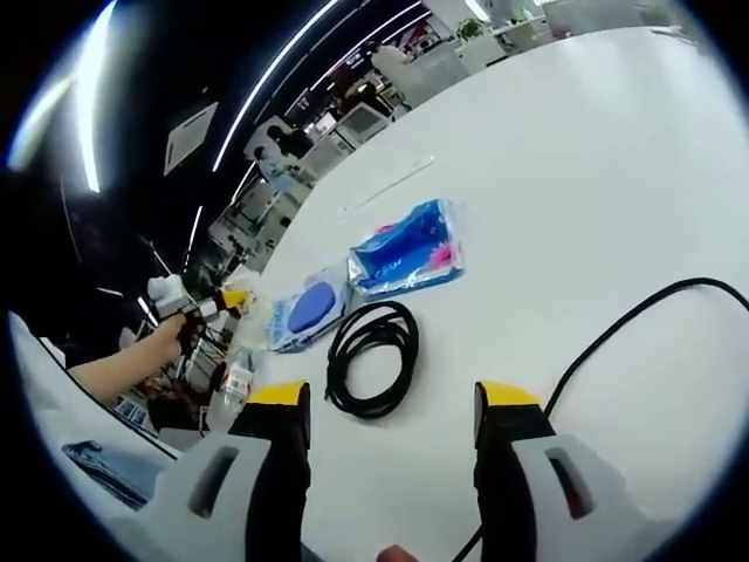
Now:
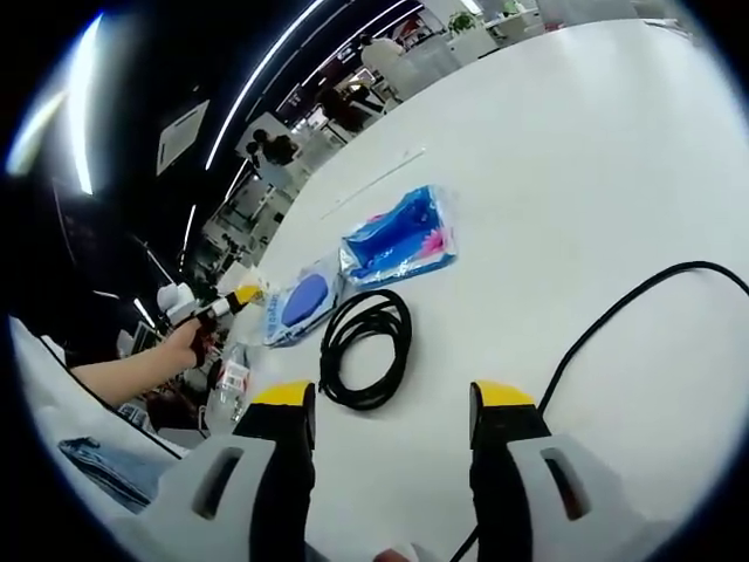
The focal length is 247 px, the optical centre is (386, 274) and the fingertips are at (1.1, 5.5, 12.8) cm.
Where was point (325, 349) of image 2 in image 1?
[333, 357]
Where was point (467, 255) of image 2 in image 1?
[474, 269]
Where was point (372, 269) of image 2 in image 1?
[380, 280]
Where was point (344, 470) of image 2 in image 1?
[347, 477]
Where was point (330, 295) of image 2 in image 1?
[338, 304]
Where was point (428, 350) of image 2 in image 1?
[434, 362]
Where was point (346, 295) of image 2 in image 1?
[354, 306]
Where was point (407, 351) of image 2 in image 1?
[414, 362]
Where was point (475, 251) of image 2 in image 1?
[482, 264]
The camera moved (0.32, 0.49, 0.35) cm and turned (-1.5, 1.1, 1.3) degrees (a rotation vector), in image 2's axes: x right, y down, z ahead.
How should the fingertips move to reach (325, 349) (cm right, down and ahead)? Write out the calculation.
Same point in image 1: (333, 357)
Lens distortion: small
Without the rotation = (333, 357) rotated by (1.5, -1.1, -1.3) degrees = (330, 351)
Shift in x = 330 − 325 = 5 px, too small to triangulate
Depth by eye ≈ 23.7 cm
Right of the camera ≈ -6.1 cm
Down from the camera ≈ 7.6 cm
From the fingertips = (right, down, depth) − fingertips = (-6.1, 7.6, 23.7) − (1.1, 5.5, 12.8) = (-7.2, 2.1, 10.9) cm
If I closed now, would that point be between the fingertips? no
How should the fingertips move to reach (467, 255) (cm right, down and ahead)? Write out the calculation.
Same point in image 1: (474, 269)
Lens distortion: small
Without the rotation = (474, 269) rotated by (1.5, -1.1, -1.3) degrees = (469, 261)
Shift in y = 261 − 255 = 6 px, too small to triangulate
Depth by eye ≈ 20.2 cm
Right of the camera ≈ 6.9 cm
Down from the camera ≈ -1.6 cm
From the fingertips = (right, down, depth) − fingertips = (6.9, -1.6, 20.2) − (1.1, 5.5, 12.8) = (5.8, -7.1, 7.4) cm
If I closed now, would that point be between the fingertips? no
